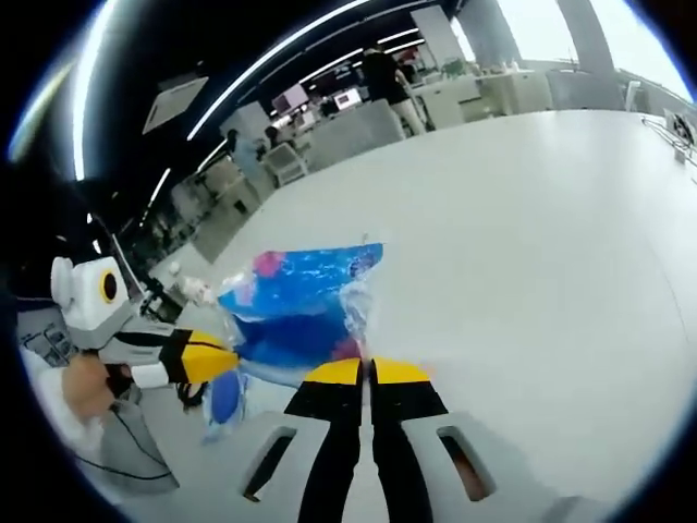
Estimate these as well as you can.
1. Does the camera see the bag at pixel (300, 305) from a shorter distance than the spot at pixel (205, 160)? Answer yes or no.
Yes
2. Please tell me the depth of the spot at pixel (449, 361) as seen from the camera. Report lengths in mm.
The spot at pixel (449, 361) sits about 203 mm away.
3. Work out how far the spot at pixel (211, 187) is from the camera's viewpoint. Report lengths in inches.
Estimated at 171.1 in.
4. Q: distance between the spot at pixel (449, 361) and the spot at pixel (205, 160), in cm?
587.4 cm or so.
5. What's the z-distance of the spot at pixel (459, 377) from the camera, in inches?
Approximately 7.3 in.
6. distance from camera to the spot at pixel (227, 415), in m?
Depth: 0.241 m.
